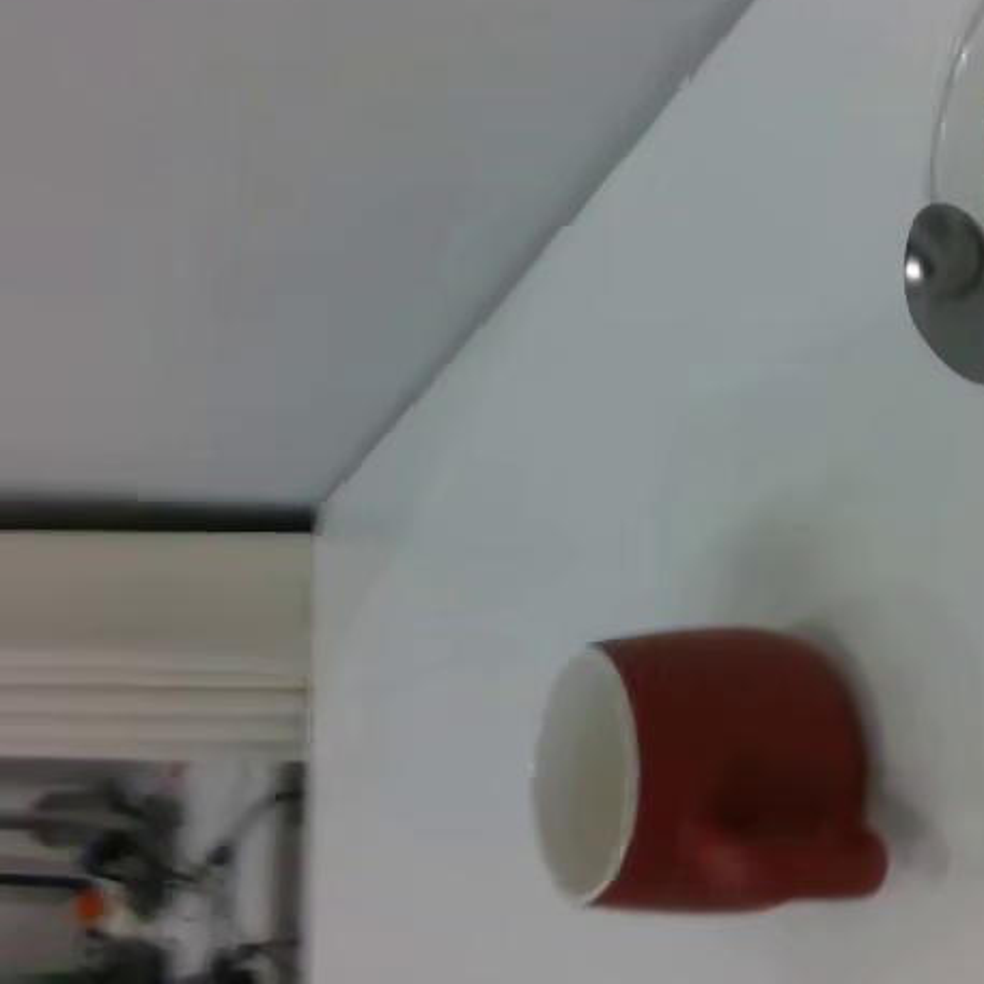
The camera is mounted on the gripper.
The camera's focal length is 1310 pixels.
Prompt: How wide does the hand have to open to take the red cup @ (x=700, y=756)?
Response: 11.0 centimetres

